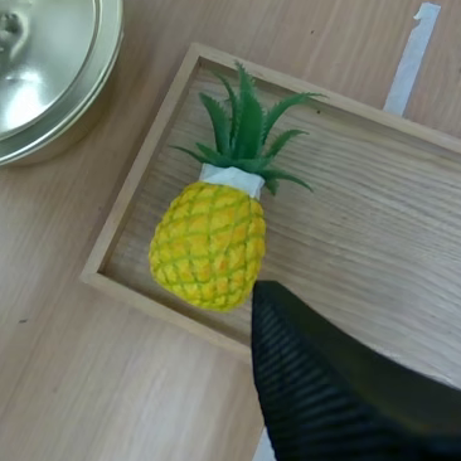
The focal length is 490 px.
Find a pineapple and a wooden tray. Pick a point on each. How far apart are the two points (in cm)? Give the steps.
Pineapple: pixel (207, 250), depth ≈ 23.1 cm
Wooden tray: pixel (427, 243), depth ≈ 27.4 cm
Gap in the image plane ≈ 12.8 cm
Depth gap = 27.4 − 23.1 = 4.3 cm
Total distance = √(gap in the image plane² + depth gap²) = √(12.8² + 4.3²) = 13.5 cm
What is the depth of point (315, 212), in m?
0.286
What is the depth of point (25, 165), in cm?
32.5
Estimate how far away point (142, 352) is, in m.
0.288
